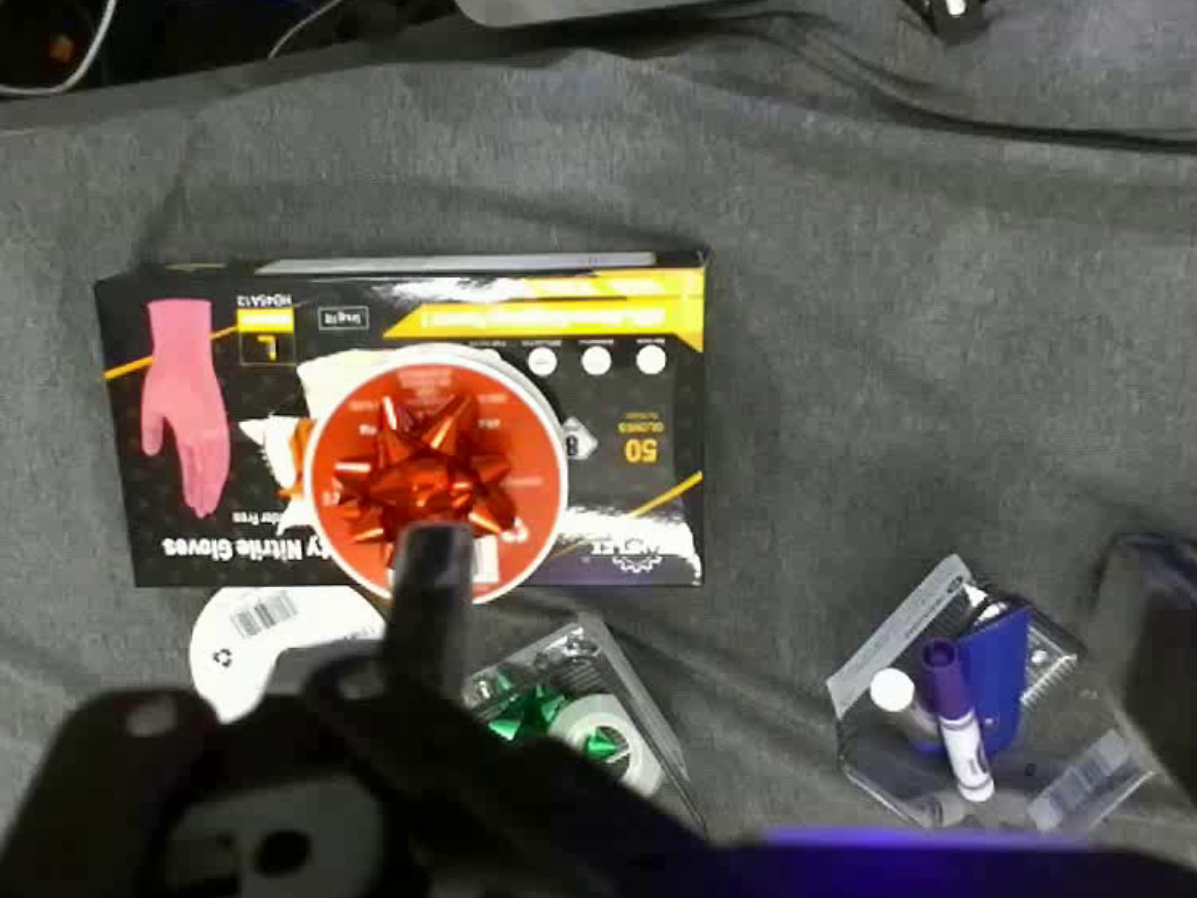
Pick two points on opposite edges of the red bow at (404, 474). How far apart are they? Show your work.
Real size ≈ 5.8 cm
Edges: (340, 490), (491, 453)
Size in pixels = √((491 - 340)² + (490 - 453)²) = 155 px
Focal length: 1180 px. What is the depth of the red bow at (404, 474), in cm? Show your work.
Depth = focal length · real size / size in pixels = 1180 · 5.8 / 155 = 44.2 cm
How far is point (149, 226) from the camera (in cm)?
50.6
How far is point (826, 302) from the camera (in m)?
0.499
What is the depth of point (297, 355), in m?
0.457
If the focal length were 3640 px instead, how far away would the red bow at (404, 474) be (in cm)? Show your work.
Depth = focal length · real size / size in pixels = 3640 · 5.8 / 155 = 136.2 cm
